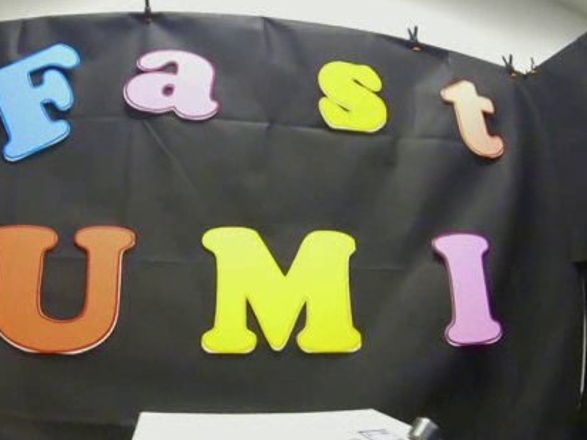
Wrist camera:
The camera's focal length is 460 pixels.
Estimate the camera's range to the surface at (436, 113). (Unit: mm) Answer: Looks like 1177 mm.
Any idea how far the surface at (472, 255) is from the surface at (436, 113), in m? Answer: Close to 0.442 m.
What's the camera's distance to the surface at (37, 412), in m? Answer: That's 0.649 m.
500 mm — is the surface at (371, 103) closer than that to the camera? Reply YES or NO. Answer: NO.
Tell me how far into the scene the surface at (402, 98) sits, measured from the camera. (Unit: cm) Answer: Estimated at 117.7 cm.
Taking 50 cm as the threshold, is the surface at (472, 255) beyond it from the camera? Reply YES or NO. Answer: YES.
